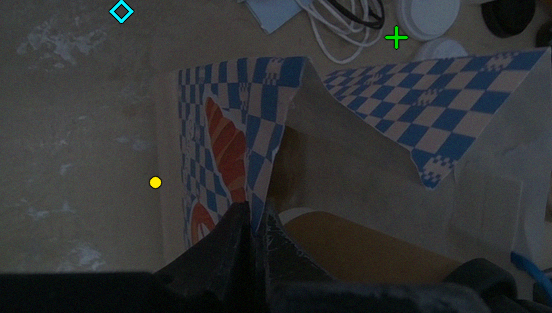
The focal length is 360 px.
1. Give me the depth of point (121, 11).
35.1 centimetres
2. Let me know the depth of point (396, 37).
47.3 centimetres
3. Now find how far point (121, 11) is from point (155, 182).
17.6 centimetres
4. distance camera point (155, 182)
37.6 centimetres
